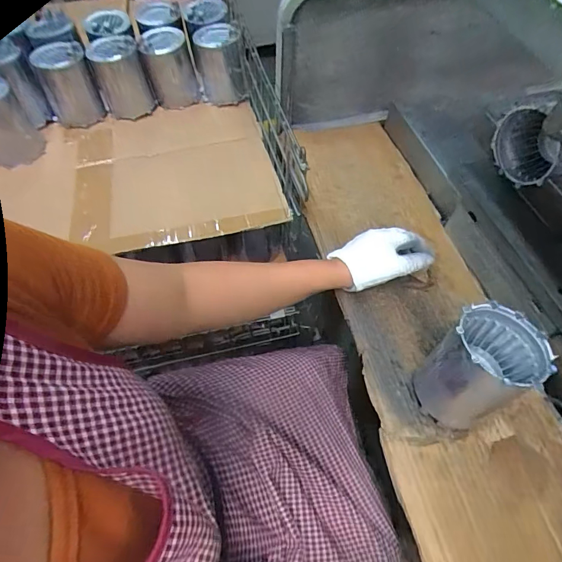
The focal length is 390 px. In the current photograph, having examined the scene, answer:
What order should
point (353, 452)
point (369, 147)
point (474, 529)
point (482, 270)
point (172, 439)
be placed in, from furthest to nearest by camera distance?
1. point (369, 147)
2. point (353, 452)
3. point (482, 270)
4. point (474, 529)
5. point (172, 439)

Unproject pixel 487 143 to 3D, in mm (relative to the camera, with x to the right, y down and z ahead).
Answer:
(306, -204, 579)

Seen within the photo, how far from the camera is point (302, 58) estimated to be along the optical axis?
63.9 cm

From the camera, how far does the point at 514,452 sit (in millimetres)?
443

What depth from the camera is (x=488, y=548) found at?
0.394 meters

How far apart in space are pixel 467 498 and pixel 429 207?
1.339 ft

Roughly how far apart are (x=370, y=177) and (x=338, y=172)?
57mm

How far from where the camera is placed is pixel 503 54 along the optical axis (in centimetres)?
69.9

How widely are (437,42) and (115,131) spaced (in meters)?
0.610

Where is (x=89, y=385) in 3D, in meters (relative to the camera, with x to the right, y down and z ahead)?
(-0.141, 0.077, 0.288)

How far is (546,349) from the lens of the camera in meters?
0.400

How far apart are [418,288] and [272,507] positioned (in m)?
0.352

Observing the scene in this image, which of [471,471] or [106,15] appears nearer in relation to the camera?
[471,471]

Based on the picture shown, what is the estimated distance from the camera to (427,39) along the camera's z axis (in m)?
0.703

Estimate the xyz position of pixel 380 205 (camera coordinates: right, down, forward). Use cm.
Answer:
(16.2, -12.3, 63.7)

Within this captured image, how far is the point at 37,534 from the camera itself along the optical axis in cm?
22.0

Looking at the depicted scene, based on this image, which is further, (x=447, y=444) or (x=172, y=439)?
(x=447, y=444)

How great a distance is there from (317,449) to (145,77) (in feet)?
2.382

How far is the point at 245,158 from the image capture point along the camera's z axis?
0.705 meters

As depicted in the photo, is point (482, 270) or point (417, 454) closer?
point (417, 454)

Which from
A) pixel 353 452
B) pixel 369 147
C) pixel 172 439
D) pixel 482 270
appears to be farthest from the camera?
pixel 369 147

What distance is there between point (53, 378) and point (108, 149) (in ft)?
1.820

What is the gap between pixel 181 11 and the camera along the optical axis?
2.446ft
